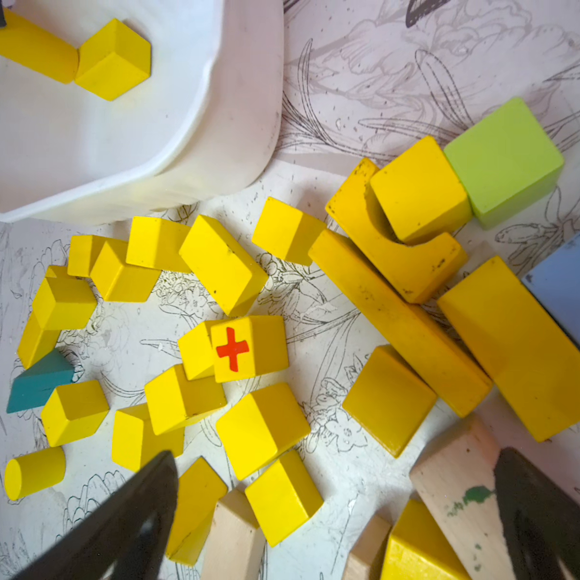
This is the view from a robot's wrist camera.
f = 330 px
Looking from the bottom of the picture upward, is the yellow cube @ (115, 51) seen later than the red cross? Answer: Yes
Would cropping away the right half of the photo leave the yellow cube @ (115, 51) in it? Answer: Yes
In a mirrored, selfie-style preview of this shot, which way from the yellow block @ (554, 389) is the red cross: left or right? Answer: Right
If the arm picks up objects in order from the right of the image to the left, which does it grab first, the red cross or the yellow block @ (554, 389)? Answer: The yellow block
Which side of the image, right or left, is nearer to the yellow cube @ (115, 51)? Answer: Left
